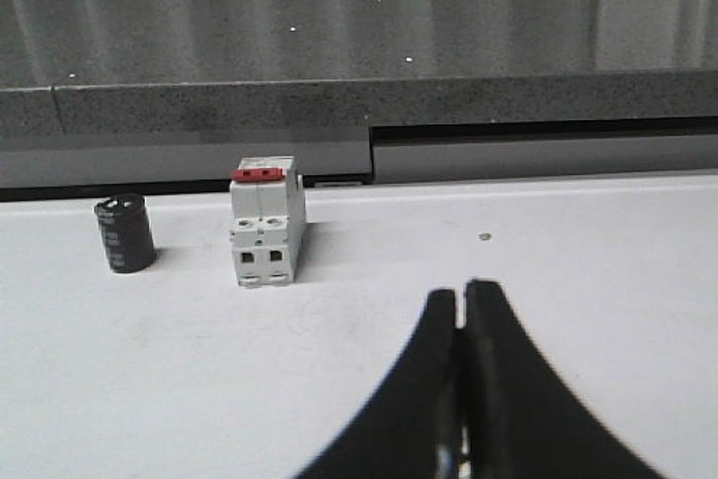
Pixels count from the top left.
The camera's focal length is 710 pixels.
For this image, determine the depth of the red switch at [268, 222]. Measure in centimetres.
45.6

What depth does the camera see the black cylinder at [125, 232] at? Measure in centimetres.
47.0

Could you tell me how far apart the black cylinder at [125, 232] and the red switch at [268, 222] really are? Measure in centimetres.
9.8

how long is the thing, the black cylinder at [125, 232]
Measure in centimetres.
5.2

